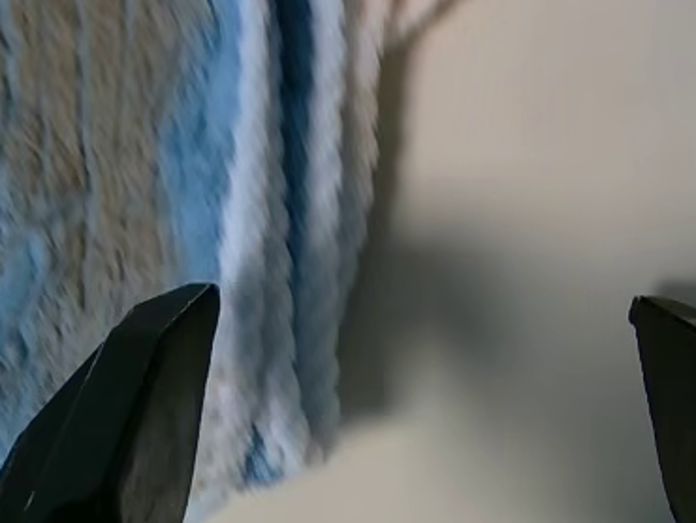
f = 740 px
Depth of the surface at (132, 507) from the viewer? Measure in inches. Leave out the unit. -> 3.4
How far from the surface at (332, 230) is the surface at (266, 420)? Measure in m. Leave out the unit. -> 0.039
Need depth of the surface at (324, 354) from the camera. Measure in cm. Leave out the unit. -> 15.1
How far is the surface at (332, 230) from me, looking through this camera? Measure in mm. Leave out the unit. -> 145
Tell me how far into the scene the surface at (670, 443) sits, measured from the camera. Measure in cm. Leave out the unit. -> 11.0
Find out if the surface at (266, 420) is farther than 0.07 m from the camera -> yep
